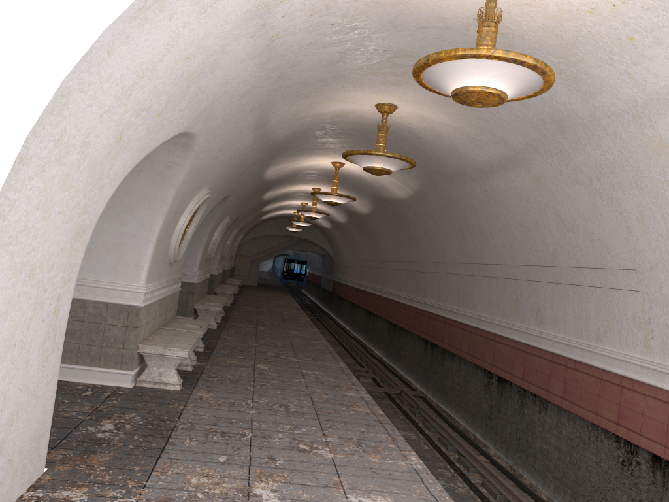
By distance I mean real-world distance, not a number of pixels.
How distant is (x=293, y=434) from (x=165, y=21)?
4.20m

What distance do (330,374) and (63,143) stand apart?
698cm

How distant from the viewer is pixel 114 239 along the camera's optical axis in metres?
6.89

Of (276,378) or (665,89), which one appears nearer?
(665,89)

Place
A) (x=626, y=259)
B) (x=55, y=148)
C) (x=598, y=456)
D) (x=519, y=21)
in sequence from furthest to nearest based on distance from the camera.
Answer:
(x=598, y=456) → (x=626, y=259) → (x=519, y=21) → (x=55, y=148)

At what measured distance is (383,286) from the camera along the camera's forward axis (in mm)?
19580

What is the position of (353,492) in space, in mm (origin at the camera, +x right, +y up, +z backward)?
(153, -1922, -4613)

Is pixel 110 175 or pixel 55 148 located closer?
pixel 55 148

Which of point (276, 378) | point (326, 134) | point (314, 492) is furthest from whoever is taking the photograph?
point (326, 134)

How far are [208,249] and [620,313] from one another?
32.0 feet

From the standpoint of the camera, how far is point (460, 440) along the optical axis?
9.52m

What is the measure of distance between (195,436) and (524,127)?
16.1 feet

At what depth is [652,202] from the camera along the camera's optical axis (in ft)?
18.9

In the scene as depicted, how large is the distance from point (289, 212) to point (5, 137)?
22.5 metres

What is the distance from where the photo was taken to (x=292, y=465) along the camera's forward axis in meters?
5.02

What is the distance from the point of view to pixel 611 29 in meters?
4.45

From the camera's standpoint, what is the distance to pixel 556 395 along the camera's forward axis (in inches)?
314

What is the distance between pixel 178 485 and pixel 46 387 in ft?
3.88

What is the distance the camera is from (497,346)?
10.1 m

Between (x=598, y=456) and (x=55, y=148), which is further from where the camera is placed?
(x=598, y=456)

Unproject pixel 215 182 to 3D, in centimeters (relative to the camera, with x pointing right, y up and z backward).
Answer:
(-182, 106, -890)

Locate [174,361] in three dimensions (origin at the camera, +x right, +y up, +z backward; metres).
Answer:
(-1.97, -1.35, -7.11)

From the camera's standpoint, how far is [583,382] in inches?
291
